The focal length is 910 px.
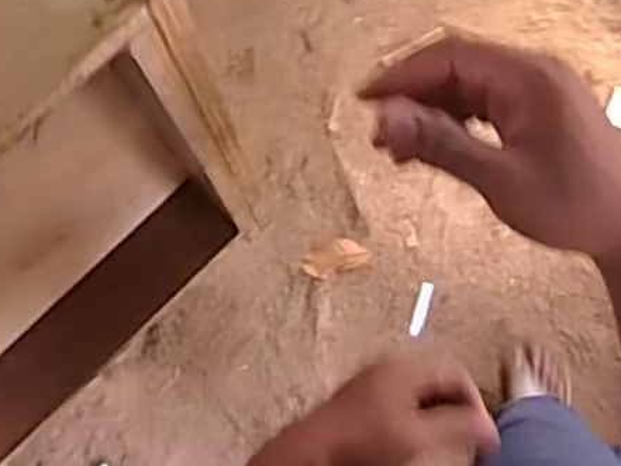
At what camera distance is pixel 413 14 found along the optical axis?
5.336ft

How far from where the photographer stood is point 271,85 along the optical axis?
160.0 centimetres

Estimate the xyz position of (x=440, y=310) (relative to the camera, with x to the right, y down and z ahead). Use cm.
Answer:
(21.9, 13.1, 152.3)

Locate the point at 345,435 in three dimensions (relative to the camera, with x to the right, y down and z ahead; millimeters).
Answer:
(23, 129, 577)

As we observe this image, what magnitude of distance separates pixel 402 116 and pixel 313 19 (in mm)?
1271

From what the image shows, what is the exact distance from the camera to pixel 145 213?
0.793m

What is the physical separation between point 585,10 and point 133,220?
110.4 cm

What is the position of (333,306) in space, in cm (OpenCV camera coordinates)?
(3.9, 12.4, 153.5)

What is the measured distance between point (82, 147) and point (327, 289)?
960mm

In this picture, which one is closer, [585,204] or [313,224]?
[585,204]

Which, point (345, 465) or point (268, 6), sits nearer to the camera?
point (345, 465)

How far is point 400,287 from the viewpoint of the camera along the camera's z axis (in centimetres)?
153.3

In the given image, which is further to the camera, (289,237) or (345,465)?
(289,237)

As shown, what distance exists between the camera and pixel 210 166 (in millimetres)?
595

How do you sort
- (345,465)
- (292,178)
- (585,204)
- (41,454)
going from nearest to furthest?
(585,204), (345,465), (41,454), (292,178)

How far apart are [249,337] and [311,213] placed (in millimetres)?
238

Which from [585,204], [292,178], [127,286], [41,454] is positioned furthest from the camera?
[292,178]

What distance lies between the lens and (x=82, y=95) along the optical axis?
1.868 ft

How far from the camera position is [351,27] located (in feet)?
5.350

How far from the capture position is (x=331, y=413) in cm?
58.6

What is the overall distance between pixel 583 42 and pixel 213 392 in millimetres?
882

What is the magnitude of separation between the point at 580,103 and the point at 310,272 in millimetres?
1151

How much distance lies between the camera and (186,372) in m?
1.519
